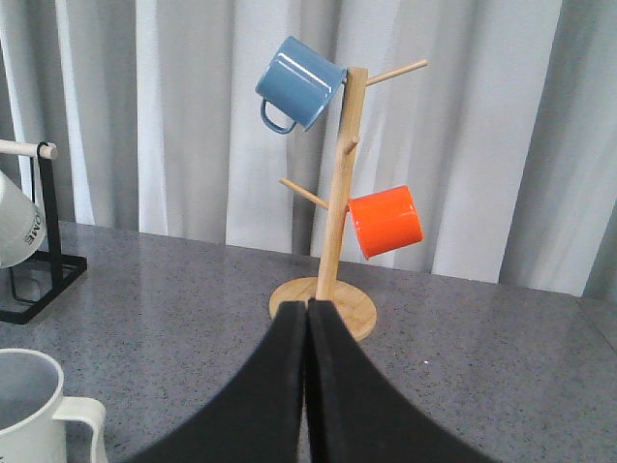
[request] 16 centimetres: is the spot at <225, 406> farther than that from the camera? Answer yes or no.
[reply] no
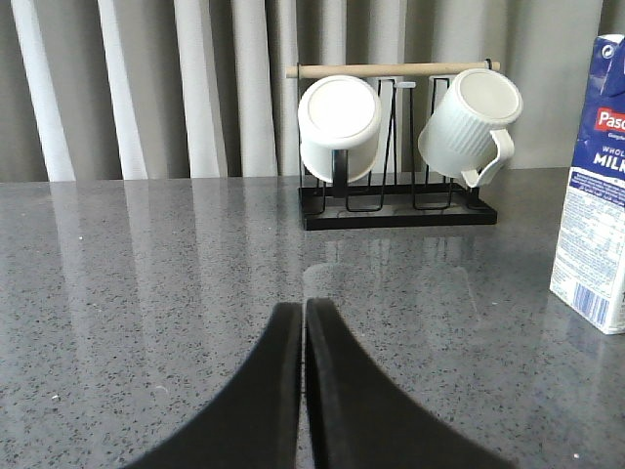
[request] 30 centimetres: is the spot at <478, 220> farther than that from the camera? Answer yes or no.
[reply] yes
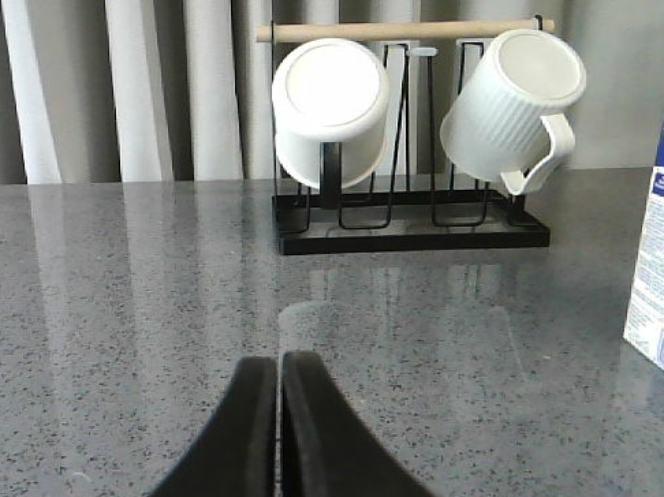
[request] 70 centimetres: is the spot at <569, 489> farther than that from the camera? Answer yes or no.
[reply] no
